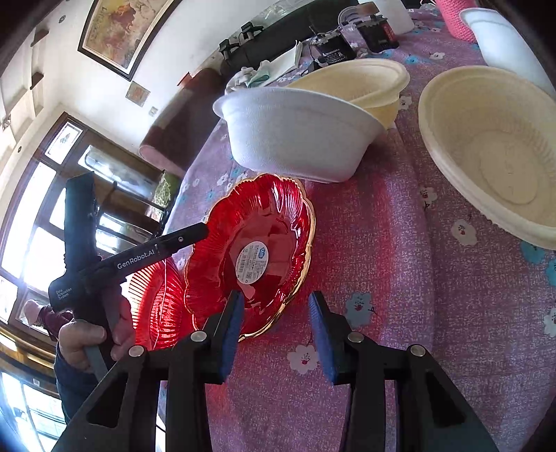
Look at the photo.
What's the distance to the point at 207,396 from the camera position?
around 16.7cm
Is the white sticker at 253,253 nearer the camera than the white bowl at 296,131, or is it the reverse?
the white bowl
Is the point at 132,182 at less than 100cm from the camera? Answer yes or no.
no
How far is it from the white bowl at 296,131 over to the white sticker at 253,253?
around 13.0cm
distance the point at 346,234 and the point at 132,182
around 350.6cm
